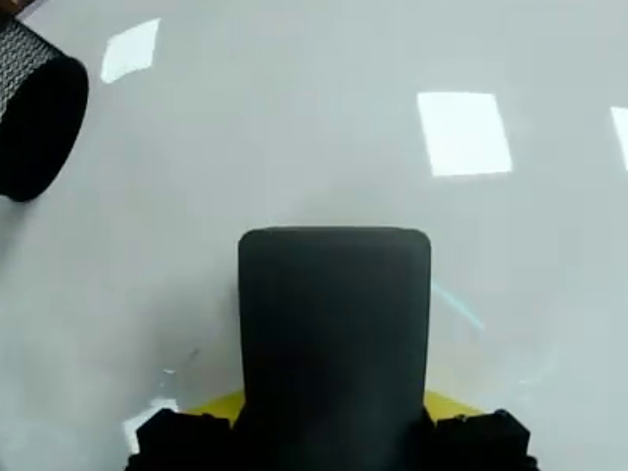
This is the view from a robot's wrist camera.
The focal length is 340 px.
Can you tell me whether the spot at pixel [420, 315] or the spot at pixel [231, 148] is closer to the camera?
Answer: The spot at pixel [420, 315] is closer.
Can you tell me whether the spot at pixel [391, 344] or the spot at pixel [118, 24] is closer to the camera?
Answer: The spot at pixel [391, 344] is closer.
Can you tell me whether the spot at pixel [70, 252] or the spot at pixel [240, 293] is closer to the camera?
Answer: The spot at pixel [240, 293] is closer.
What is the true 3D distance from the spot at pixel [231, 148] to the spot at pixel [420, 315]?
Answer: Somewhere around 0.09 meters.
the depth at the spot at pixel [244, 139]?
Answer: 0.12 meters or so.
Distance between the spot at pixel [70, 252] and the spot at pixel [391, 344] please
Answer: 0.14 meters or so.
